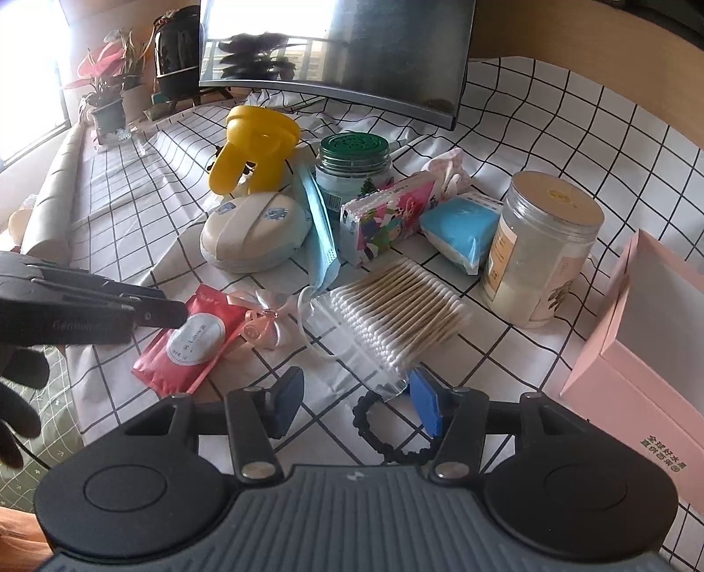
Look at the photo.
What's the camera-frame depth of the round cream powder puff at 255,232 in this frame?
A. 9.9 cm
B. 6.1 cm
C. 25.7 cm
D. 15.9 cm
C
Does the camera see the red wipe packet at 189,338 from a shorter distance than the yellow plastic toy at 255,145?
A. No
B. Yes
B
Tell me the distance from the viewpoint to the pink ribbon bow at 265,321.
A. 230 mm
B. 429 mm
A
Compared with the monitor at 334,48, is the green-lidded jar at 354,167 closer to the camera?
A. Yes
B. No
A
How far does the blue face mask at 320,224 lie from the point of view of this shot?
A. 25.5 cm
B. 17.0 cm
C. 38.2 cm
A
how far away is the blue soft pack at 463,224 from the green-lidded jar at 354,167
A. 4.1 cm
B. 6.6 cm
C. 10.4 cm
C
